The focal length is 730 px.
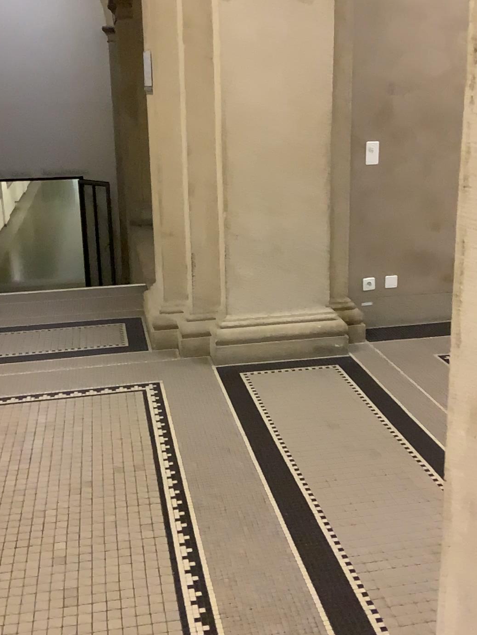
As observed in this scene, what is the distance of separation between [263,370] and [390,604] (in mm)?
2002

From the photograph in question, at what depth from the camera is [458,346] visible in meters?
1.10

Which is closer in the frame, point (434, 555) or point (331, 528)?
point (434, 555)

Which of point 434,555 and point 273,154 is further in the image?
point 273,154

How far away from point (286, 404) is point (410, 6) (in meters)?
2.54

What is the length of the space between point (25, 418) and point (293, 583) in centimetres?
178

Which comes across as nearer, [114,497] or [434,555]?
[434,555]

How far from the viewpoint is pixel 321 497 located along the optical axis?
2.94 m

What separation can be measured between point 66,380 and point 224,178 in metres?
1.45

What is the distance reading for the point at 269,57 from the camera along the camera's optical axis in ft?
12.9

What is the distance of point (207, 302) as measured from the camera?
4418 mm

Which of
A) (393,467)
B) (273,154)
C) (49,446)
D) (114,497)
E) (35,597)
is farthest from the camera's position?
(273,154)

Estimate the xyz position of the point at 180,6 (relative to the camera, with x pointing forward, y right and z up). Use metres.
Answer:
(4.00, -0.33, 1.75)

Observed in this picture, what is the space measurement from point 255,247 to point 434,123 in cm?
149

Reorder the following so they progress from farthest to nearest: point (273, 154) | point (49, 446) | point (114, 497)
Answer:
point (273, 154)
point (49, 446)
point (114, 497)

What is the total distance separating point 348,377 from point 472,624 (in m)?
2.97

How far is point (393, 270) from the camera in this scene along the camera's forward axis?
483 centimetres

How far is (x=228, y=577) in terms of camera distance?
2.49 m

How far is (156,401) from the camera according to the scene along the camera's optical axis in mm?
3861

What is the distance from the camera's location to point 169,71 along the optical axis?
4225mm

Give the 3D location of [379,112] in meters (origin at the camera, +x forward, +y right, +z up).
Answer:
(4.48, 0.88, 1.27)

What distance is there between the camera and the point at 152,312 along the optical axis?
4815 mm

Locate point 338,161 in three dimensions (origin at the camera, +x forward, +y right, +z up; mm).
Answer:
(4385, 606, 949)
